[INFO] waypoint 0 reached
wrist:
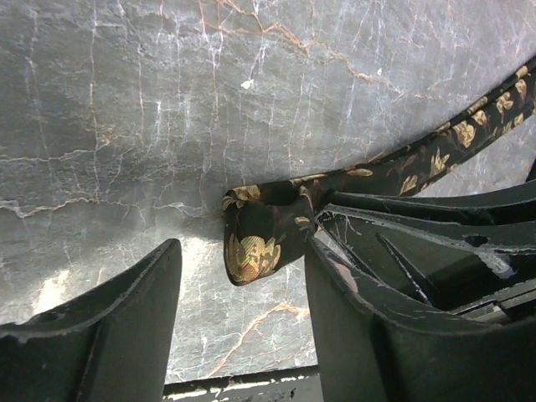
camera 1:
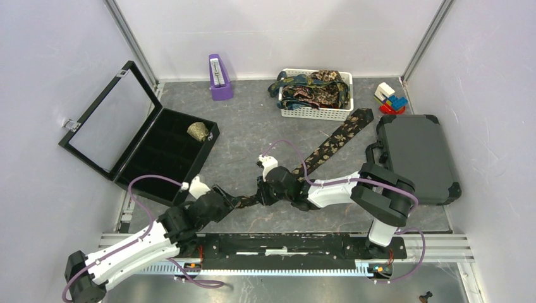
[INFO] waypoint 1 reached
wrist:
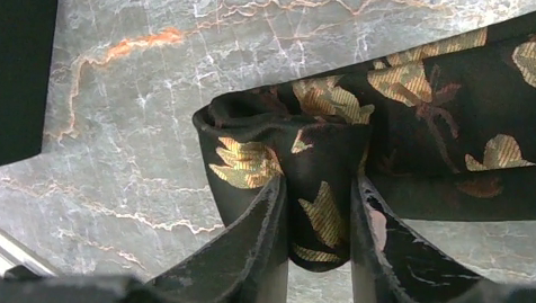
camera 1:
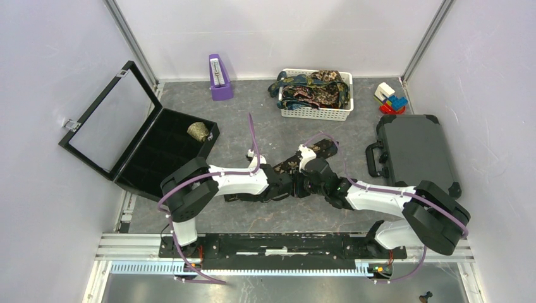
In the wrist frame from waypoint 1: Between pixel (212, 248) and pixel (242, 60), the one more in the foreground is pixel (212, 248).
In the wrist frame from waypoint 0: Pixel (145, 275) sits 10.1 centimetres from the camera.
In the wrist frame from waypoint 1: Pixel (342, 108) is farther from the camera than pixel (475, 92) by 3.3 centimetres.
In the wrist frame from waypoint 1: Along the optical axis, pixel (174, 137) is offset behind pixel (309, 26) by 5.9 centimetres.
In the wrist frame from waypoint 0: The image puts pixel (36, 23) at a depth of 11.1 centimetres.
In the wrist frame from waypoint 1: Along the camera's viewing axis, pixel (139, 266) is 26.5 centimetres out.
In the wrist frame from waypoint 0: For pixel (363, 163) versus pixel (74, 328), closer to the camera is pixel (74, 328).
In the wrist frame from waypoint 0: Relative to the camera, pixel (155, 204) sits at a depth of 15.7 centimetres.
